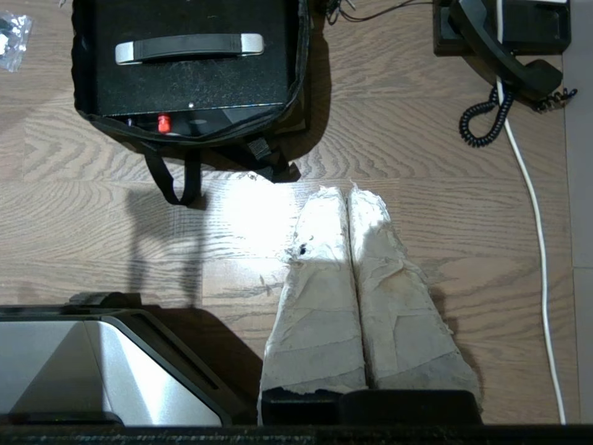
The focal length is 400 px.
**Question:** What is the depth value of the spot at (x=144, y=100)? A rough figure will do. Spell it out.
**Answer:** Twenty-one inches

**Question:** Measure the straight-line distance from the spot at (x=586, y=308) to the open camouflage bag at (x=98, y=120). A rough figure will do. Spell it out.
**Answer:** Thirty inches

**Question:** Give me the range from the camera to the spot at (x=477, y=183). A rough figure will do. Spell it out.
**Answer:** Twenty-six inches

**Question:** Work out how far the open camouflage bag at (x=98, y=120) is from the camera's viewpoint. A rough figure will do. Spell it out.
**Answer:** Twenty-one inches

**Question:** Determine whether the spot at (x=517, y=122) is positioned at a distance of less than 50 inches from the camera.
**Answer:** Yep

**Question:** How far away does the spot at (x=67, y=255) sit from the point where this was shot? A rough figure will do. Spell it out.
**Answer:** Twenty-seven inches

